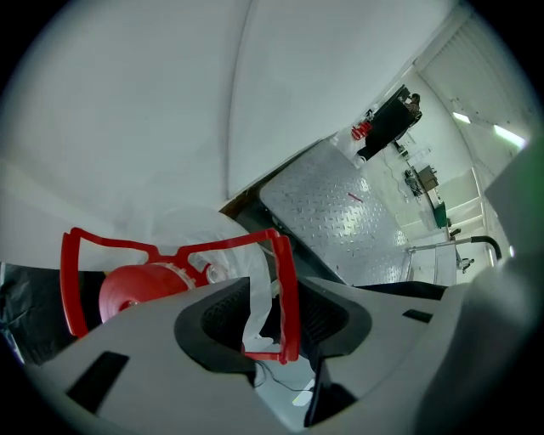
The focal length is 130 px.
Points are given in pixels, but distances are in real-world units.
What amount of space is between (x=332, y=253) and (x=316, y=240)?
9.4 centimetres

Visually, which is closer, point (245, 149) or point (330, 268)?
point (245, 149)

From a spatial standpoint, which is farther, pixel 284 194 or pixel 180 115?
pixel 284 194

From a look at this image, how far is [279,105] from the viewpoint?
0.813ft

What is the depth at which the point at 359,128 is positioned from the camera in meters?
1.027

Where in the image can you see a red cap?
(130, 290)

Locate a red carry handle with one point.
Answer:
(286, 279)

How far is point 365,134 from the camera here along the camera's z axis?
1018 mm

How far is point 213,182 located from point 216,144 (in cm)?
11.6

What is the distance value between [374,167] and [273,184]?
7.835 feet

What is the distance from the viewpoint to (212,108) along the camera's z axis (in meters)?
0.153

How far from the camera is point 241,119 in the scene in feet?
0.700

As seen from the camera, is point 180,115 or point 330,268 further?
point 330,268

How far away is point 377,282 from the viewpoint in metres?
0.507

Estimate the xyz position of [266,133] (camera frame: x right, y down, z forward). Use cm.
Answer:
(-1.1, -22.7, 31.2)

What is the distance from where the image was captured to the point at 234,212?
50.9 centimetres

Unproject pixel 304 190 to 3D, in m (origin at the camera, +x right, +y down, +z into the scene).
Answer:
(0.141, -0.112, 0.519)

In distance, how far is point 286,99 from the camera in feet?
0.801

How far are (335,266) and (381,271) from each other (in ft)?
1.139
